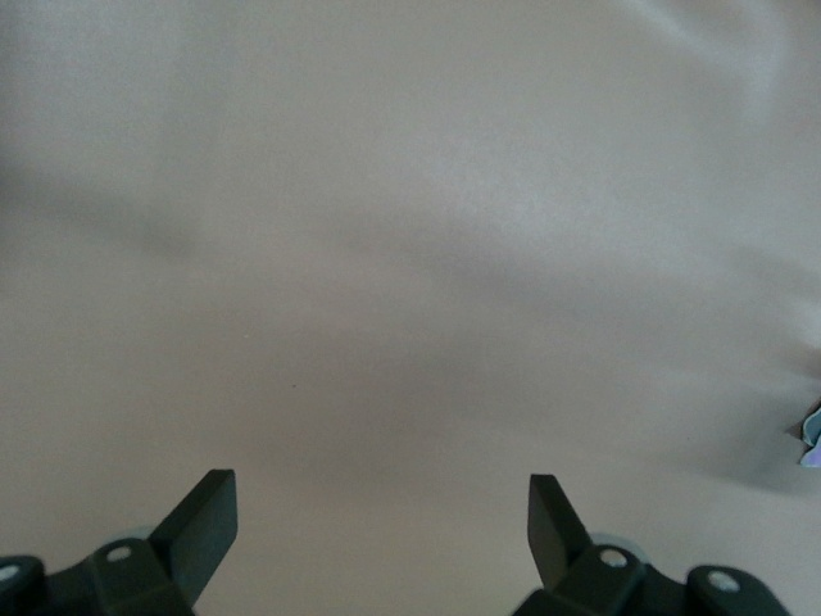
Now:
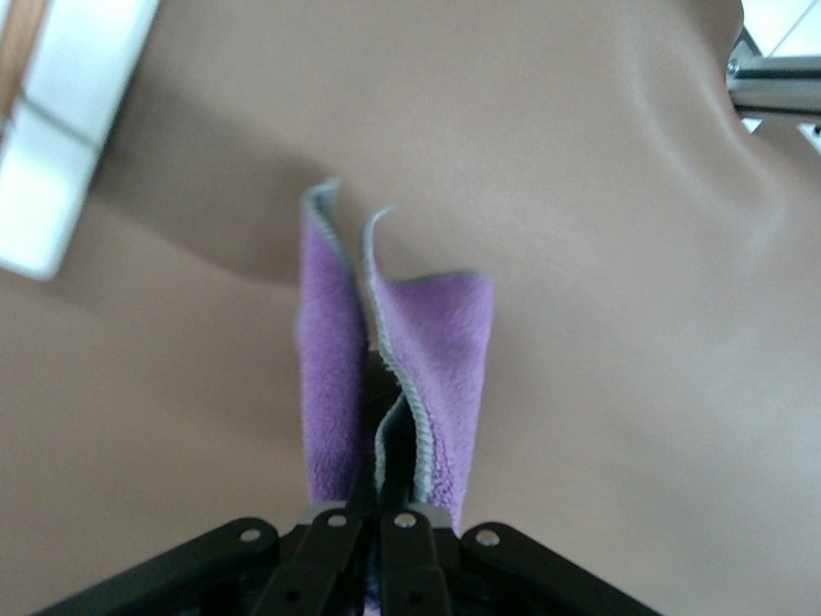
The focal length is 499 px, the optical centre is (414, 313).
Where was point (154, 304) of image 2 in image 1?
[65, 279]
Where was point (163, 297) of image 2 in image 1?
[72, 268]
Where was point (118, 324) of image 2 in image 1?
[31, 308]
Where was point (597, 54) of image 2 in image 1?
out of view
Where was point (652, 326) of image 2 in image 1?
[659, 213]
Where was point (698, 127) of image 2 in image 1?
out of view
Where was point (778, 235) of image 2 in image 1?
[790, 72]
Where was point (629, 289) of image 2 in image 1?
[618, 171]
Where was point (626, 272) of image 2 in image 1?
[609, 150]
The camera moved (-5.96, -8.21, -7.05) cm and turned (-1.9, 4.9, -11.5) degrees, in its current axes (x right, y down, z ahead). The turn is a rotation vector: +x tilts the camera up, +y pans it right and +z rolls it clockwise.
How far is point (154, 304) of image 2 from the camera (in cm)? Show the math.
Match in image 1: (65, 279)
Lens distortion: small
Without the rotation = (65, 279) rotated by (1.9, -4.9, 11.5) degrees = (12, 181)
Disparity in x = 12 - 154 = -142 px
Pixels from centre = 12 - 414 = -402 px
Depth = (focal length * move right - pixels from centre * move ahead) / disparity = (499 * (-5.96) - (-402) * (-7.05)) / (-142) = (-2974.04 - 2834.1) / (-142) = -5808.14 / (-142) = 40.9 cm
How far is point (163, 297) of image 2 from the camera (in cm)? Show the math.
Match in image 1: (72, 268)
Lens distortion: small
Without the rotation = (72, 268) rotated by (1.9, -4.9, 11.5) degrees = (22, 171)
Disparity in x = 22 - 163 = -141 px
Pixels from centre = 22 - 414 = -392 px
Depth = (focal length * move right - pixels from centre * move ahead) / disparity = (499 * (-5.96) - (-392) * (-7.05)) / (-141) = (-2974.04 - 2763.6) / (-141) = -5737.64 / (-141) = 40.7 cm
